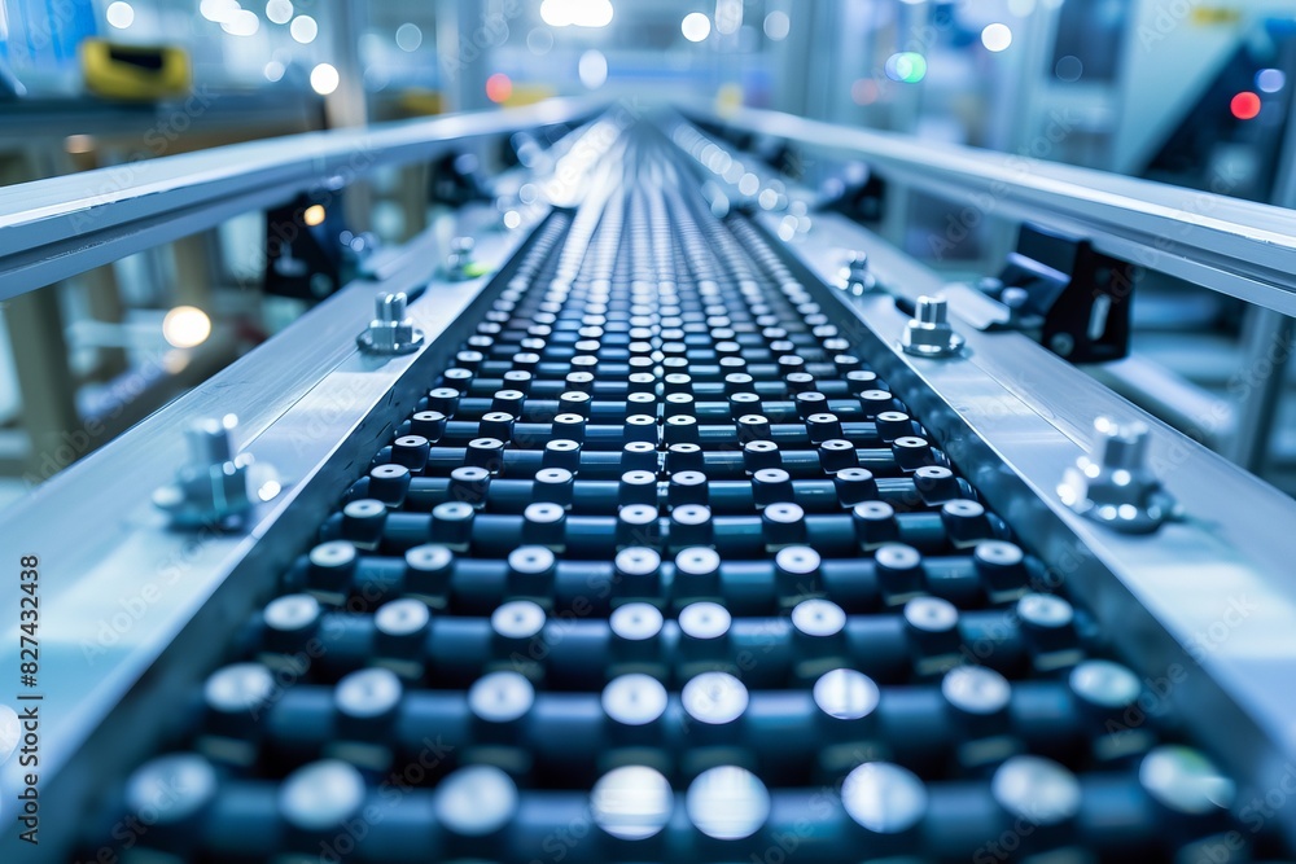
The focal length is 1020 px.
breadth of the metal bolt at [215, 478]	1.0 inches
the metal bolt at [215, 478] vs the black bracket at [1067, 295] farther	The black bracket
width (the black bracket at [1067, 295])	1.8 inches
